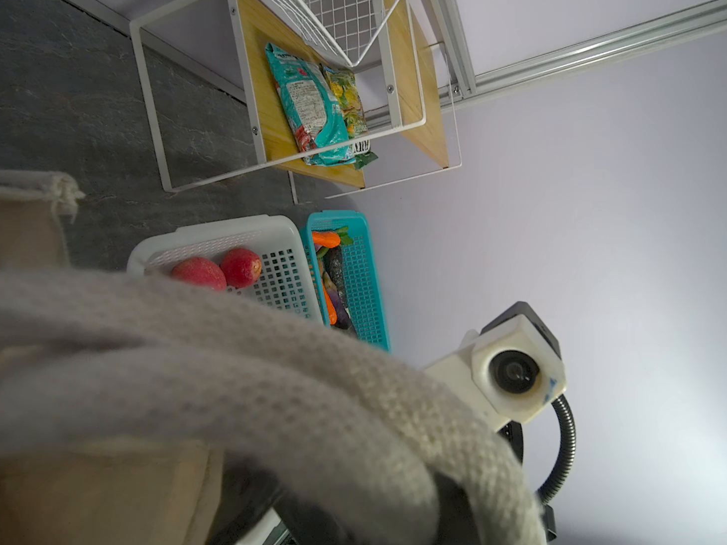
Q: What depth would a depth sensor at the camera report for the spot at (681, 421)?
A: 62.1 cm
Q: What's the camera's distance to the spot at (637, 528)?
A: 67.7 cm
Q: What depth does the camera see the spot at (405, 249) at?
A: 83.2 cm
